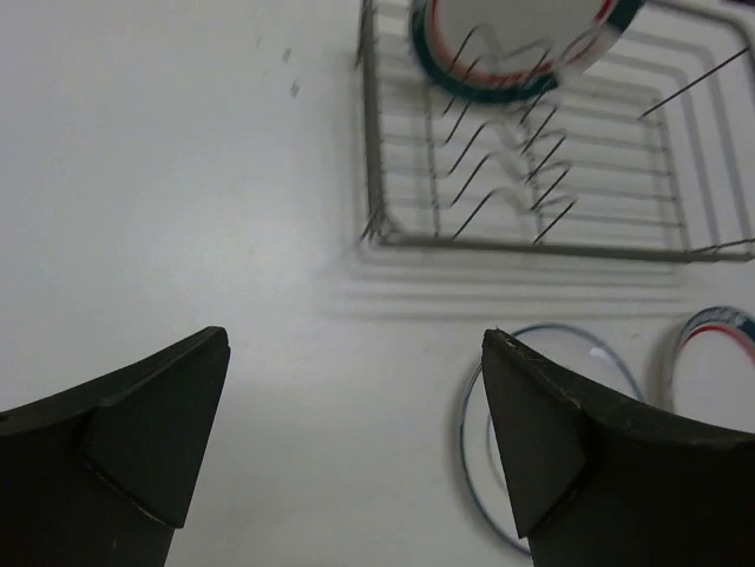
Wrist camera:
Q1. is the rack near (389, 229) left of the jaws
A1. No

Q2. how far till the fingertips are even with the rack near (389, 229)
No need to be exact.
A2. 22 cm

